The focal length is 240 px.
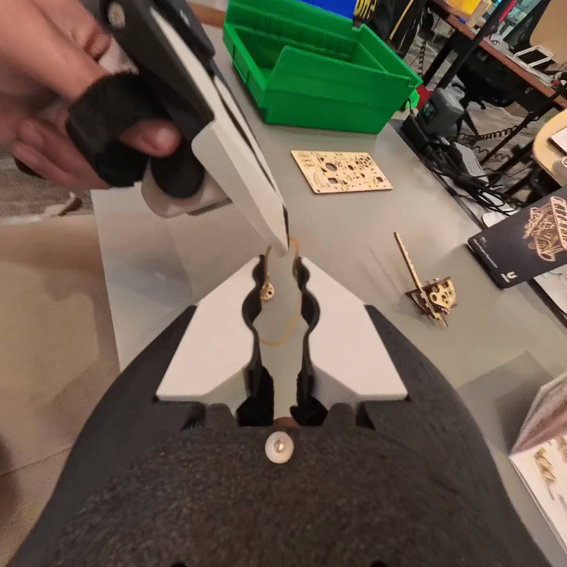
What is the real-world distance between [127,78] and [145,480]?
0.127 meters

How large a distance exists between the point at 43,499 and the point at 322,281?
249 mm

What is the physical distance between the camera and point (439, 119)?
0.483 m

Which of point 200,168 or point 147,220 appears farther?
point 147,220

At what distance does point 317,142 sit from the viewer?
413mm

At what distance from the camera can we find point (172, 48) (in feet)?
0.272

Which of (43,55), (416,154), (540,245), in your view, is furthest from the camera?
(416,154)

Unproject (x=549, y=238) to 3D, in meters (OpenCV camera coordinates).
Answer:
(0.367, -0.063, 0.329)

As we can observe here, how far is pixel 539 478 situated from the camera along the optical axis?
234mm

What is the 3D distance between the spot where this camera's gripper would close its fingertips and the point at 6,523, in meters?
0.257

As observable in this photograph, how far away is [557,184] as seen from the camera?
1.255m

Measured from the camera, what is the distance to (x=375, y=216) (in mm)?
362

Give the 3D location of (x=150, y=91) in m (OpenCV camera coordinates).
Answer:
(-0.052, -0.074, 0.092)

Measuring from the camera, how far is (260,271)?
12.2 centimetres

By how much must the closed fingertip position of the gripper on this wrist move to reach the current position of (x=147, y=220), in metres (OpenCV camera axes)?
(-0.137, -0.048, 0.088)

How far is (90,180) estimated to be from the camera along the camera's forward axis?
13.3 cm

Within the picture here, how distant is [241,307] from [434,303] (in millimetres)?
241

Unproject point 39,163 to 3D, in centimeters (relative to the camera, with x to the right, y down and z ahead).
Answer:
(-12.8, -6.3, 12.5)

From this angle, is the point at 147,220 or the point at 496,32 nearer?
the point at 147,220

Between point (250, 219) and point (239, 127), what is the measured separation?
0.172ft

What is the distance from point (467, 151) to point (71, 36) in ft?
2.342

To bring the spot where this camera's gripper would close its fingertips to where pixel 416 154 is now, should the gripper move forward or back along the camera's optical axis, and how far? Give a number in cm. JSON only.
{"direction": "forward", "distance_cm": 36.3}

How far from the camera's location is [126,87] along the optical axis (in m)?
0.090

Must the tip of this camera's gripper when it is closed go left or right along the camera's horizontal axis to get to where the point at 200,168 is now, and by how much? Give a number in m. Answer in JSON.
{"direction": "left", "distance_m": 0.037}

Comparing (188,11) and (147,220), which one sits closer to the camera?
(188,11)

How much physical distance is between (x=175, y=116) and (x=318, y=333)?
0.097 m

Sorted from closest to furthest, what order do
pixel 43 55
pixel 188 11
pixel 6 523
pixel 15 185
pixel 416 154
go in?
pixel 43 55, pixel 188 11, pixel 6 523, pixel 416 154, pixel 15 185
